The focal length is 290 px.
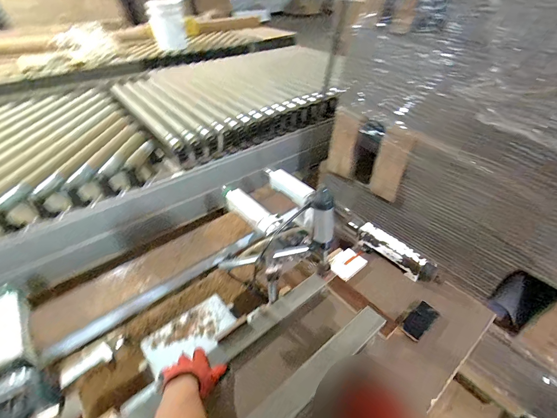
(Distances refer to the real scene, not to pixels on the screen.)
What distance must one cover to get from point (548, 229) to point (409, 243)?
455 mm

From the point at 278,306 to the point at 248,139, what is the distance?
1.052 m

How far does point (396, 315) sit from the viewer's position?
0.726 m

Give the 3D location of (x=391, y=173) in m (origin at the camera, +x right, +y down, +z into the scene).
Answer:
(0.456, -0.143, 1.187)

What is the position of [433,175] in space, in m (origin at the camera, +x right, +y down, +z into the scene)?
(0.558, -0.121, 1.054)

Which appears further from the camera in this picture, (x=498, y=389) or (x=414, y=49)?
(x=498, y=389)

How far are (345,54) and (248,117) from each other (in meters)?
0.588

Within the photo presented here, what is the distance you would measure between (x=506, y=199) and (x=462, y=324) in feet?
1.585

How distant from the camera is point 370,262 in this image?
0.846 m

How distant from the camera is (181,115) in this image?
162.0 cm

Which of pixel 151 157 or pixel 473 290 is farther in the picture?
pixel 151 157

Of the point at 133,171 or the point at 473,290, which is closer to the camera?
the point at 473,290

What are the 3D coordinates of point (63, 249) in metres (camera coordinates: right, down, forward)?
(-0.889, 0.166, 1.213)

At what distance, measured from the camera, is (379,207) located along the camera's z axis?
1.276m

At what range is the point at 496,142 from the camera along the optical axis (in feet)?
2.899

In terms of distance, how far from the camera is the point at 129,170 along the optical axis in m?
1.265

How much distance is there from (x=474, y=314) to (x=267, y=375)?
51.9cm

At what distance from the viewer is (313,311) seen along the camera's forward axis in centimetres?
73.7

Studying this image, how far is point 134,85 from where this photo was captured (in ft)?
6.647

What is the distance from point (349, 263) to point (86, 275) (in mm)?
1178

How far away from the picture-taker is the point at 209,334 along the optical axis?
2.534 feet

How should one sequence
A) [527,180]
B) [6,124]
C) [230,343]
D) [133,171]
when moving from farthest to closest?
[6,124]
[133,171]
[527,180]
[230,343]

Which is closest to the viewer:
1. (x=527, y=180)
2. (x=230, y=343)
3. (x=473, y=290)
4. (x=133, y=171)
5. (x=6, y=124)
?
(x=230, y=343)
